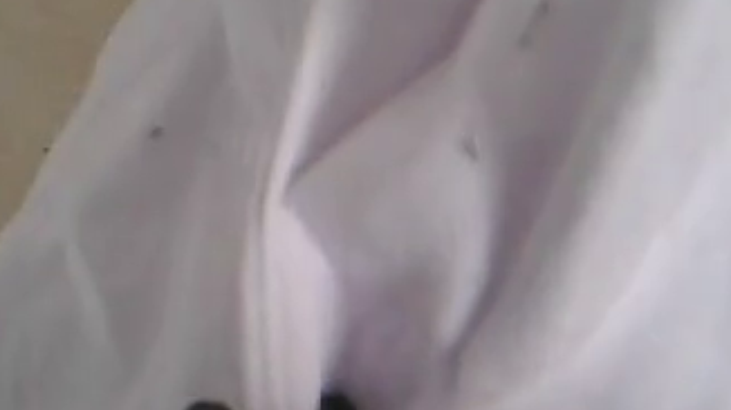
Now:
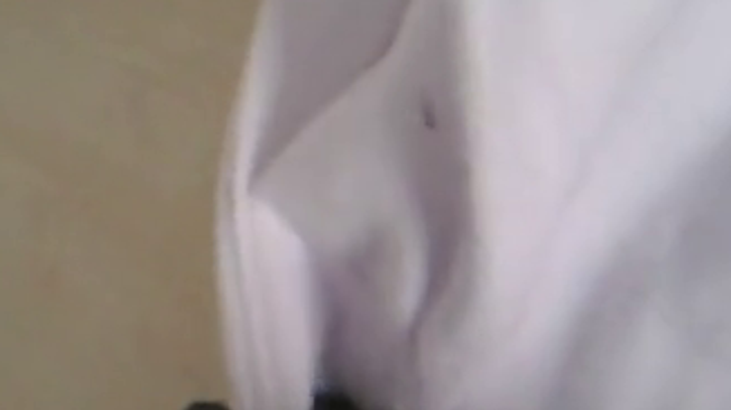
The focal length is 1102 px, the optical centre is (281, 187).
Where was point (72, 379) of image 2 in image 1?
out of view
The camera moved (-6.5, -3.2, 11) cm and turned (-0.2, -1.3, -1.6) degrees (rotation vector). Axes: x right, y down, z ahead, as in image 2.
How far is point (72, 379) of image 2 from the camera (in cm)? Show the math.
Match in image 1: out of view, so can't triangulate
Depth by eye: about 26.7 cm
